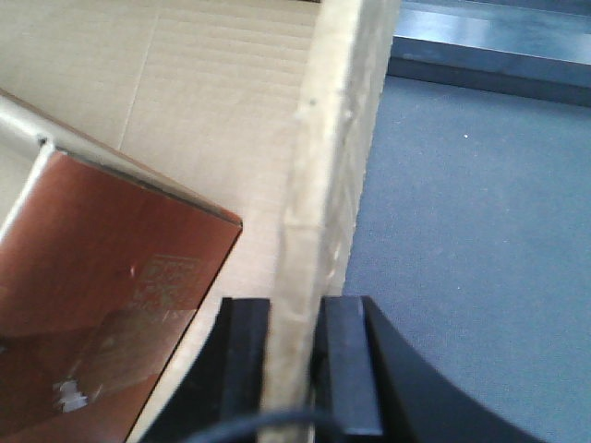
nearer item, the reddish-brown packet seen at 102,268 vs the desk seen at 462,232 - The reddish-brown packet.
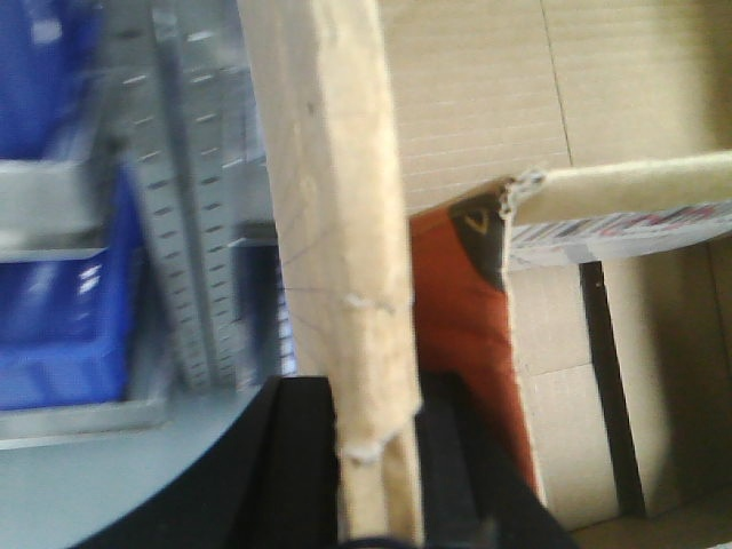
nearer item, point 472,157 vs point 333,445 - Point 333,445.
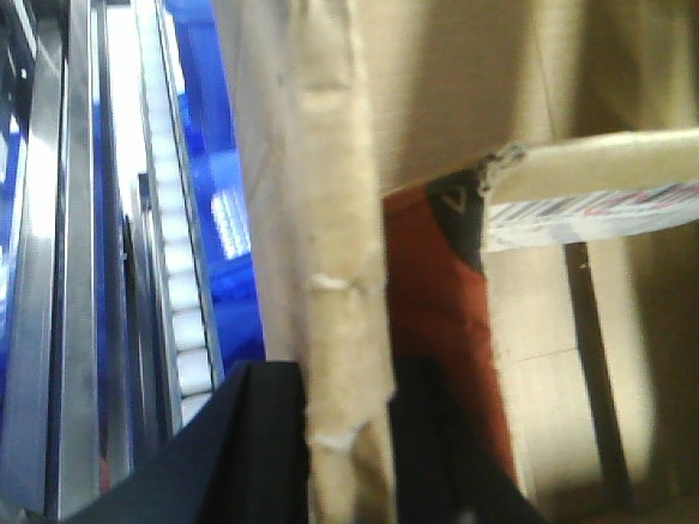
nearer item, point 592,276 vs point 89,480 - Point 592,276.
